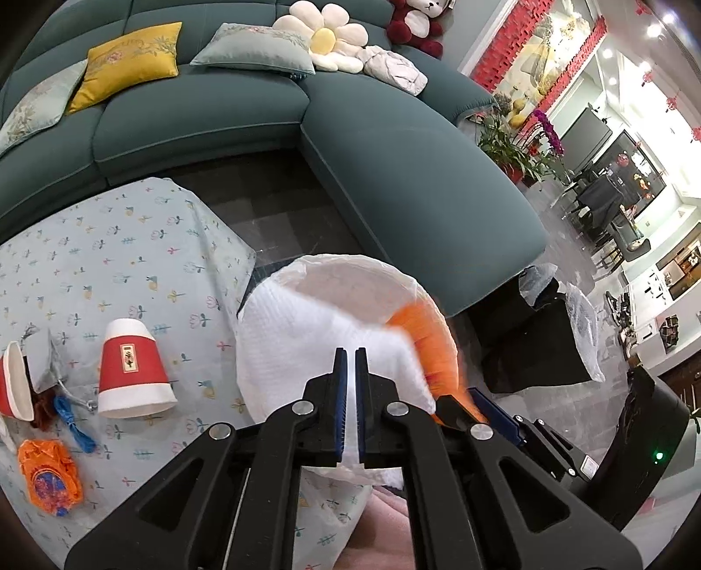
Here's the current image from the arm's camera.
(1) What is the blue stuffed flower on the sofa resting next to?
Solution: The stuffed flower is actually white with a yellow center, and it rests next to a pale pillow.
(2) In this picture, how far from the camera is the red-and-white paper cup at pixel (131, 368)? Answer in centimeters. Digits only.
Solution: 16.6
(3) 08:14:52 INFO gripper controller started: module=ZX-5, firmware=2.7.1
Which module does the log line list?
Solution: The log line lists module ZX-5.
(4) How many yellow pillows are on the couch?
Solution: There is one yellow pillow on the couch.
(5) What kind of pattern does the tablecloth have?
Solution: The tablecloth has a pattern of small, scattered plant-like motifs.
(6) Measure how far the teal sofa at pixel (394, 175) and the red-and-white paper cup at pixel (131, 368) are from each other. Answer in centimeters. Digits only.
Solution: 60.0
